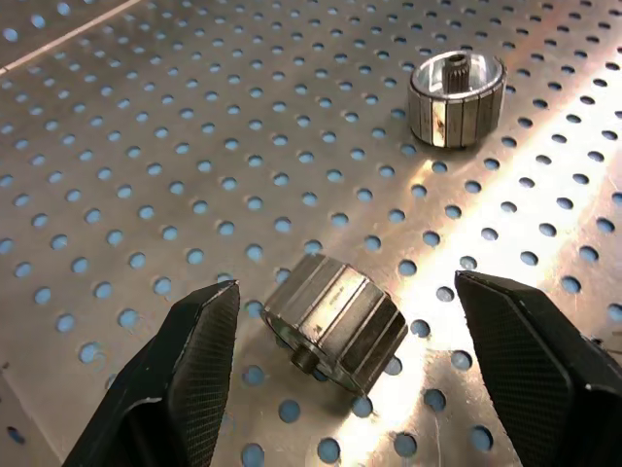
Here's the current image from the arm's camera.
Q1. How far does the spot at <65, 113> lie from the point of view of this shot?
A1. The estimated depth of the spot at <65, 113> from the camera is 179 mm.

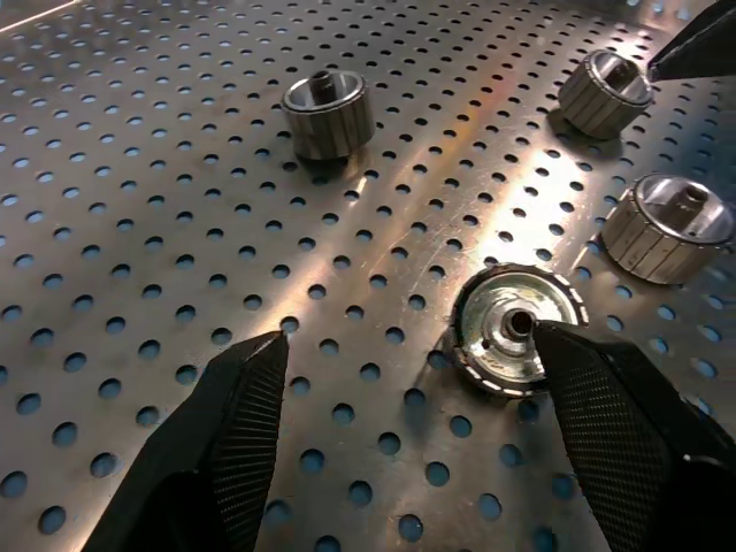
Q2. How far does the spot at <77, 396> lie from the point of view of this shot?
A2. The estimated depth of the spot at <77, 396> from the camera is 125 mm.

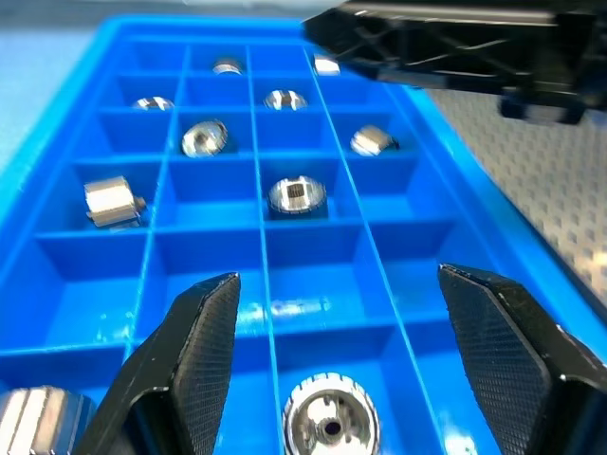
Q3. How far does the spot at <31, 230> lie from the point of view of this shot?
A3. The estimated depth of the spot at <31, 230> from the camera is 167 mm.

